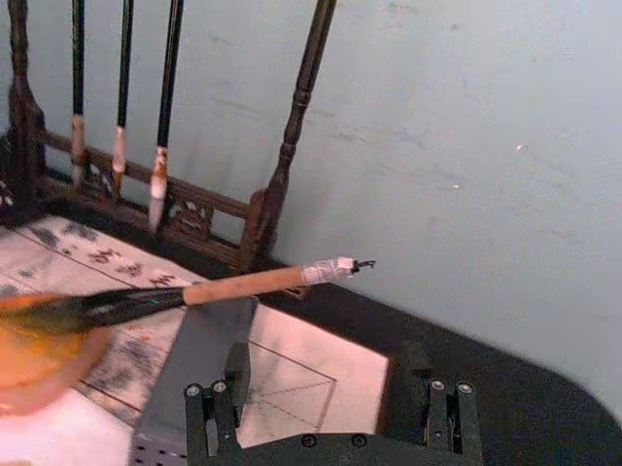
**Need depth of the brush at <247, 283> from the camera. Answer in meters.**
Roughly 0.247 meters

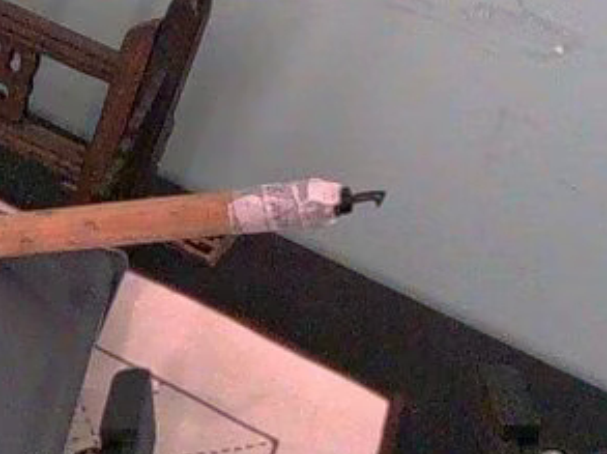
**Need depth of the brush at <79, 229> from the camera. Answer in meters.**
Roughly 0.243 meters

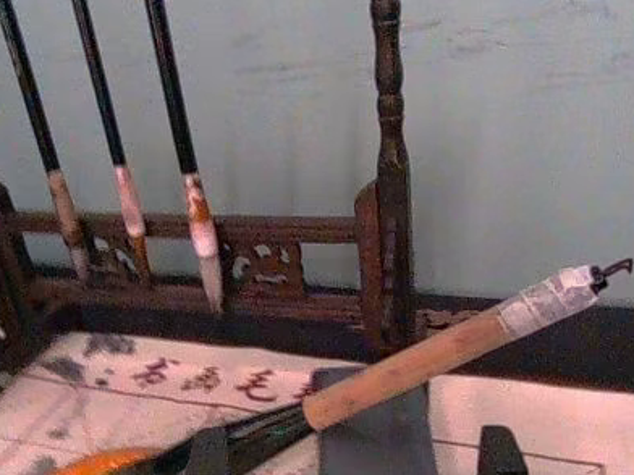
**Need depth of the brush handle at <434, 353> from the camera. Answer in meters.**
Roughly 0.224 meters

